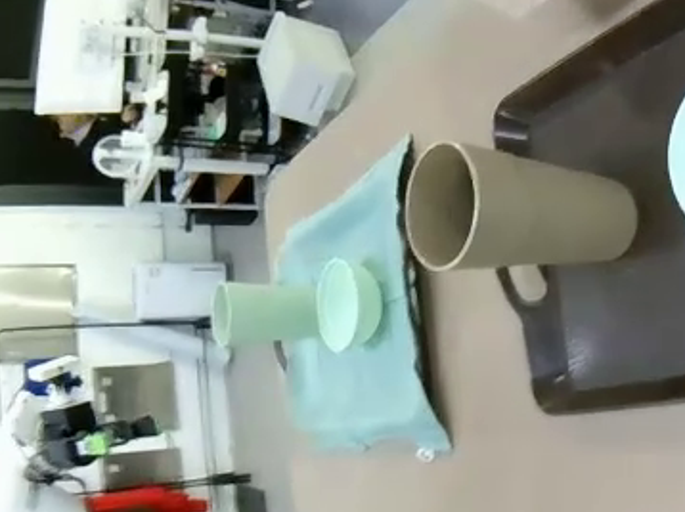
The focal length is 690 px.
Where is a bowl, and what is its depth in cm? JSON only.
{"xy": [349, 293], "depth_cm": 81.3}
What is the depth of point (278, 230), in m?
1.147
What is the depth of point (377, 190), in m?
0.812
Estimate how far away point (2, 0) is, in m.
3.354
